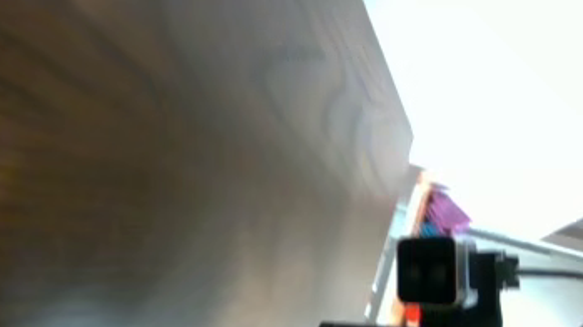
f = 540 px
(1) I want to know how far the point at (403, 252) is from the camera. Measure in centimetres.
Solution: 32.9 centimetres
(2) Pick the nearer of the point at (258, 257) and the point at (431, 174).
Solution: the point at (258, 257)
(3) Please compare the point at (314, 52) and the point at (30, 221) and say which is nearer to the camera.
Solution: the point at (30, 221)
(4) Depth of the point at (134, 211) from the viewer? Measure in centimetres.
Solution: 21.1 centimetres
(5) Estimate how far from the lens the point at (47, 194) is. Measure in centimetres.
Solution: 16.4 centimetres
